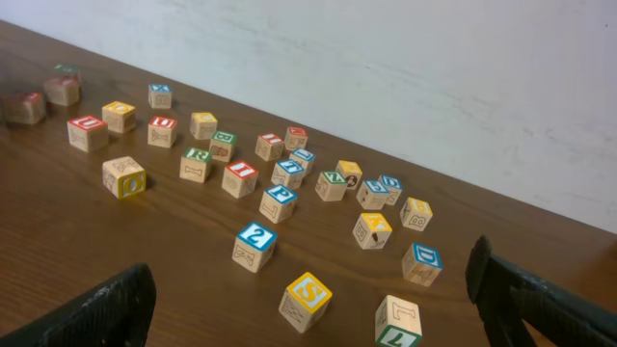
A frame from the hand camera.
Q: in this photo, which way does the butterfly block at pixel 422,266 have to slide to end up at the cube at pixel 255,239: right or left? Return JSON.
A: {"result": "left"}
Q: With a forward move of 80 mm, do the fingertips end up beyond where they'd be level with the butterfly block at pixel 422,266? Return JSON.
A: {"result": false}
